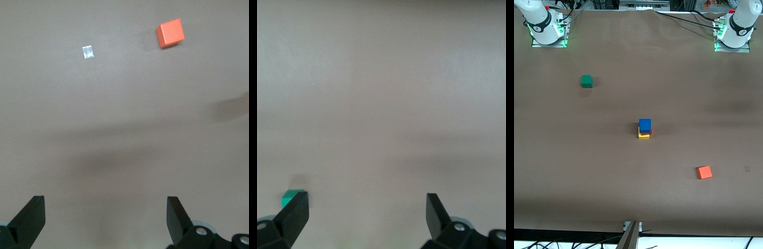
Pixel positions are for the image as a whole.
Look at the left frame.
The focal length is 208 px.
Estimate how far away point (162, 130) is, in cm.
58.6
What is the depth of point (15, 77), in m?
0.54
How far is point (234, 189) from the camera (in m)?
0.63
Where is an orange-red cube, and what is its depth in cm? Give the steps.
Pixel: (171, 32)
Edges: (157, 37), (182, 30)
Span in the image = sqrt((182 - 157)^2 + (37 - 30)^2) = 26 px
Physical span: about 6.2 cm
Depth = focal length * physical span / span in the image = 208 * 6.2 / 26 = 49.6 cm
